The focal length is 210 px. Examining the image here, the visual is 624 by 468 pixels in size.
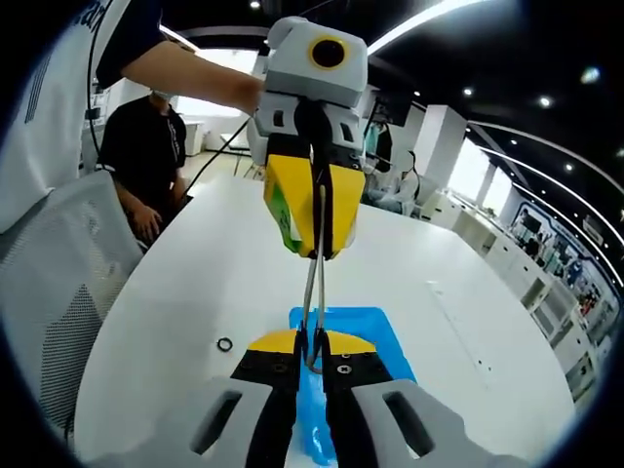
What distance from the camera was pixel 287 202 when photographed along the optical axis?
87 mm

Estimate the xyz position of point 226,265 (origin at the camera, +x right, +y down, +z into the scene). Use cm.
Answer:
(-14.0, 4.3, 31.1)

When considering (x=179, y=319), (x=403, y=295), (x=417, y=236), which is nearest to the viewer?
(x=179, y=319)

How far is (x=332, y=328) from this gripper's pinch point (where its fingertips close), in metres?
0.13

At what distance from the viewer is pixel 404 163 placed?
2.10 metres

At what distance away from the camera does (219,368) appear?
172 mm

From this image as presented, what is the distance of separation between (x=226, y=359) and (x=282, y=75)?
270mm

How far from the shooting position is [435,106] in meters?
3.10

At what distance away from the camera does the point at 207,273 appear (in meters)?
0.28

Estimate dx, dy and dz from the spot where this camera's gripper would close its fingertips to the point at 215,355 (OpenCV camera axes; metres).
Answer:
(-0.112, 0.066, 0.057)

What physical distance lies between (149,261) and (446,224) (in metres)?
3.34

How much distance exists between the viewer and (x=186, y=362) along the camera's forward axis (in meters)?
0.16

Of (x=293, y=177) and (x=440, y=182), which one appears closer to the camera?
(x=293, y=177)

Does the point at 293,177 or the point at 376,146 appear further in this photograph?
the point at 376,146

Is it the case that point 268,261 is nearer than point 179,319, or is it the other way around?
point 179,319

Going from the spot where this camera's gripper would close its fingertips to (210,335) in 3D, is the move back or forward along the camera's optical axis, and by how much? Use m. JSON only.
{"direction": "forward", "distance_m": 0.075}

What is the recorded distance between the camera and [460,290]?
0.44 metres

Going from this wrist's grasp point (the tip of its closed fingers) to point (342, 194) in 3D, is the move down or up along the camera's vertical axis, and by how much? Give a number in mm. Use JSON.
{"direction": "up", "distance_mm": 83}

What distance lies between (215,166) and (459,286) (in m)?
3.70

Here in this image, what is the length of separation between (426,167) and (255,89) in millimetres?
4196

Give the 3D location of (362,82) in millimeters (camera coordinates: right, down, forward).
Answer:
(38, -123, 125)

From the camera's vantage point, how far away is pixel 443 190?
3.17m

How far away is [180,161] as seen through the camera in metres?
0.85

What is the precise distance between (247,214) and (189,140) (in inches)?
155.49

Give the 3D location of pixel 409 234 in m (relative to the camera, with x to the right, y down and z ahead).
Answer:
(0.335, -0.016, 0.672)

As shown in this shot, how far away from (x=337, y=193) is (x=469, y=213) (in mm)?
3187

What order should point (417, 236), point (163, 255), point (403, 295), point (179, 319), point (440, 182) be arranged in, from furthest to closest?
point (440, 182) → point (417, 236) → point (403, 295) → point (163, 255) → point (179, 319)
